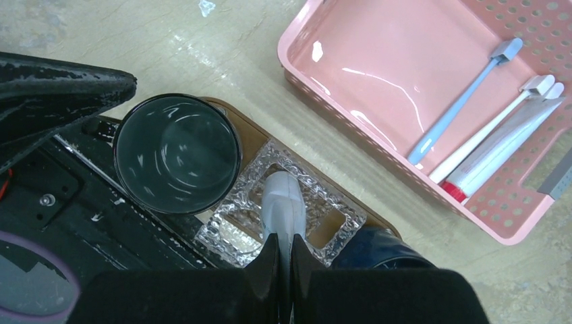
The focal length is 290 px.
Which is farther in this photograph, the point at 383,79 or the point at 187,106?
the point at 383,79

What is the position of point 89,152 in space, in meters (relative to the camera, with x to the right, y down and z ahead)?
(-0.221, -0.014, 0.317)

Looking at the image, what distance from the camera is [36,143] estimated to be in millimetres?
91

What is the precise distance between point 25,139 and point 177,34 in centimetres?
26.2

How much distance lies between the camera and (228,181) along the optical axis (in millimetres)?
225

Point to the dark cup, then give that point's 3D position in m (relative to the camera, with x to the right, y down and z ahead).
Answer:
(177,154), at (-0.112, -0.011, 0.287)

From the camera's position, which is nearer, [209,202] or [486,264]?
[209,202]

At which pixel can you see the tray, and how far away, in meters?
(251,137), 0.303 meters

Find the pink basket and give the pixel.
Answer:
[338, 111]

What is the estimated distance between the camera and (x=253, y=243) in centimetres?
23.4

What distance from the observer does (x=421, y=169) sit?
1.140 feet

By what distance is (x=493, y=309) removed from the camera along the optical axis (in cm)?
3.1

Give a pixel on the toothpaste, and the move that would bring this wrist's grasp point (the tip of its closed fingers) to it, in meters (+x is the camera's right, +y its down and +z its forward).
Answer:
[504, 148], offset (0.236, -0.055, 0.171)

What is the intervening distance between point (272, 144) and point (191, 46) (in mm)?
168

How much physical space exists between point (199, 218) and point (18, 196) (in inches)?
7.29

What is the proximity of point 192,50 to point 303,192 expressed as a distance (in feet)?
0.662

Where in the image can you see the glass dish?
(223, 230)

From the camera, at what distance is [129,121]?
0.207m

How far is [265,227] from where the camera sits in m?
0.168

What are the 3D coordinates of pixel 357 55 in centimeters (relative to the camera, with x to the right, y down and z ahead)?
(7.4, -12.4, 32.6)

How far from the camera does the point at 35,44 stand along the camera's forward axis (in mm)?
298

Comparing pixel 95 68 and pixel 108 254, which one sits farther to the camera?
pixel 108 254
